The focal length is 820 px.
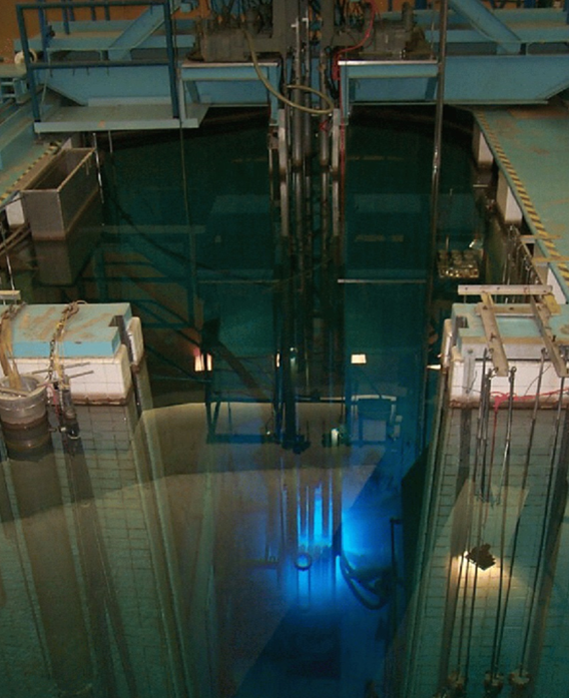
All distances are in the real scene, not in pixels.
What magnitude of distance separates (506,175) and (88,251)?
3.55 meters

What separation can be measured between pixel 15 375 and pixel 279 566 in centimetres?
182

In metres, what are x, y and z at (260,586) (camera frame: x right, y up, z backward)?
(-0.10, -1.01, -3.48)

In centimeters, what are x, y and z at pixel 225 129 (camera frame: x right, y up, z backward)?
(-73, 274, -1020)

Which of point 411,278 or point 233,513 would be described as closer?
point 233,513

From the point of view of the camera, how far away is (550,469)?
407 cm

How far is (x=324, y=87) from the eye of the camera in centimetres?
727

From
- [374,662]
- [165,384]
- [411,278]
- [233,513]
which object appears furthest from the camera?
[411,278]

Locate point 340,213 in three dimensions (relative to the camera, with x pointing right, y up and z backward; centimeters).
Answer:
(51, 124, -748)

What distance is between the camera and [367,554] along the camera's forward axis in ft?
12.0

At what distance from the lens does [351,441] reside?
4.47m

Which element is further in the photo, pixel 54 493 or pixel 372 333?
pixel 372 333

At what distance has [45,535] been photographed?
3761 mm

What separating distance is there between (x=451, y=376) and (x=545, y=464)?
0.71 m

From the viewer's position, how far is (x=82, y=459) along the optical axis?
4251mm

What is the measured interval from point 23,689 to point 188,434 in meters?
1.81

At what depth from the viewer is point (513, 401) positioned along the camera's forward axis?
442 cm

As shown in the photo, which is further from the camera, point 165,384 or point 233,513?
point 165,384

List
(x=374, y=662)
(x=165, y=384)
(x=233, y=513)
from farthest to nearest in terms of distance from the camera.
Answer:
(x=165, y=384) → (x=233, y=513) → (x=374, y=662)

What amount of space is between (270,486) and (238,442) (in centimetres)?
47

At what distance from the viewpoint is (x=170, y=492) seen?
4.06m

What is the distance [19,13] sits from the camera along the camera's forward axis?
23.7ft

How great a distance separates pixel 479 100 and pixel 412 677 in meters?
6.49
